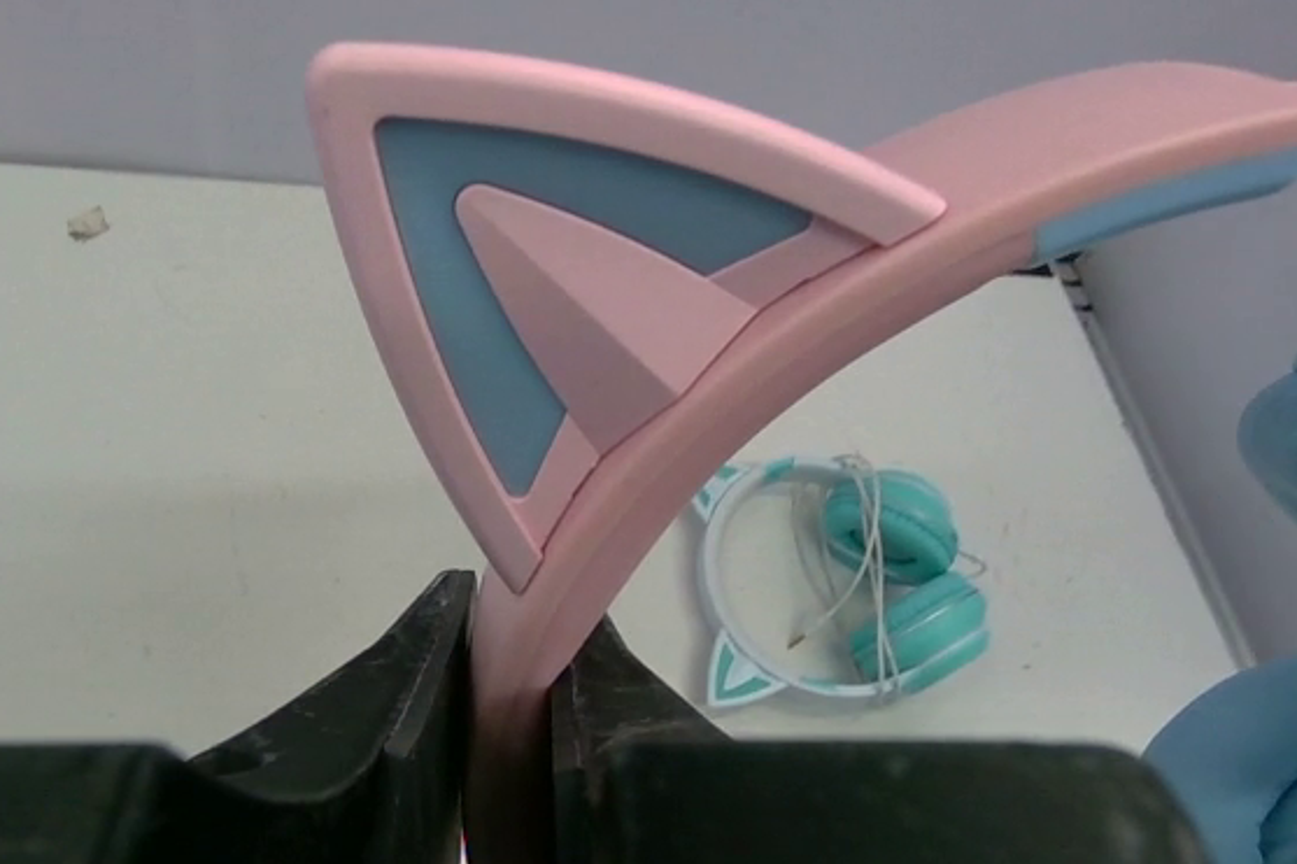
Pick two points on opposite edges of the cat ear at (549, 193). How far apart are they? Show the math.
Real size ≈ 3.7 cm
Edges: (419, 47), (703, 367)
Size in the image = √((703 - 419)² + (367 - 47)²) = 428 px
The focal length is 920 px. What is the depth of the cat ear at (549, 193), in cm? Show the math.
Depth = focal length × real size / size in the image = 920 × 3.7 / 428 = 8.0 cm
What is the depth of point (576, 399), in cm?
8.8
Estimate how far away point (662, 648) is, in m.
0.590
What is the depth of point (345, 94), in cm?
7.5
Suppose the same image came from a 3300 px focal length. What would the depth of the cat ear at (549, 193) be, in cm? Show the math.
Depth = focal length × real size / size in the image = 3300 × 3.7 / 428 = 28.5 cm
